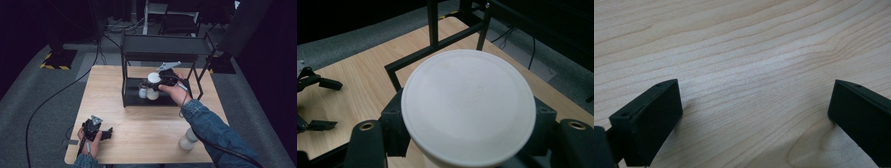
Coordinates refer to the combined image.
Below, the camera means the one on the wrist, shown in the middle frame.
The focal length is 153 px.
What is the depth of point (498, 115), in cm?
6.9
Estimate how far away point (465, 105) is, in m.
0.07
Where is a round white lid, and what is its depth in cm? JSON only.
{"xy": [469, 105], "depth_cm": 7.2}
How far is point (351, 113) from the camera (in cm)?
32.6
